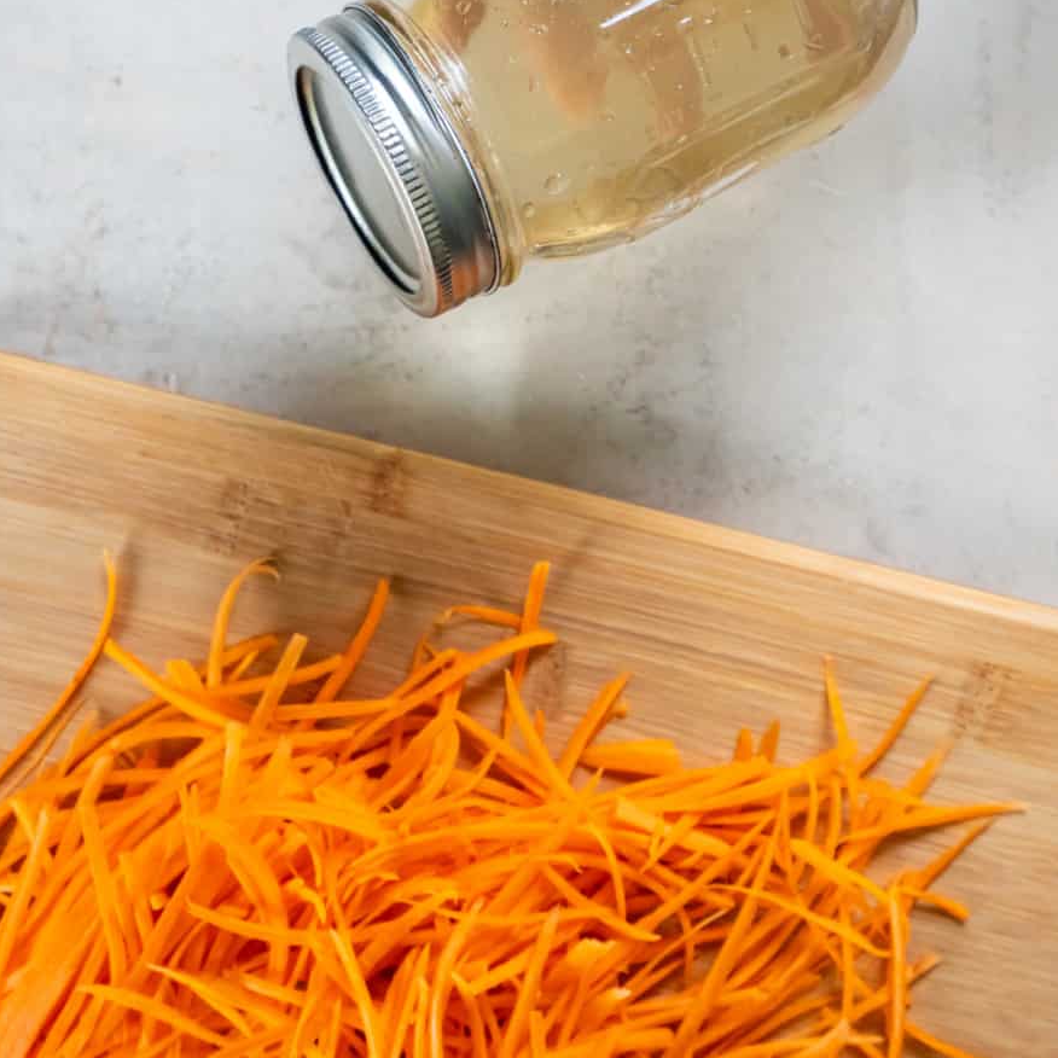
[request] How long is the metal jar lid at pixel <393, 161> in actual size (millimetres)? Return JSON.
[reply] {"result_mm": 66}
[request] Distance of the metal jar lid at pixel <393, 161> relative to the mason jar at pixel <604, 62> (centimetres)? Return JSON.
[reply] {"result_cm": 5.4}
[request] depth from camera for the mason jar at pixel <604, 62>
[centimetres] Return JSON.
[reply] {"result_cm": 48.6}
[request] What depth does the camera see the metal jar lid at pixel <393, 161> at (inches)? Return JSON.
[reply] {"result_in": 18.3}
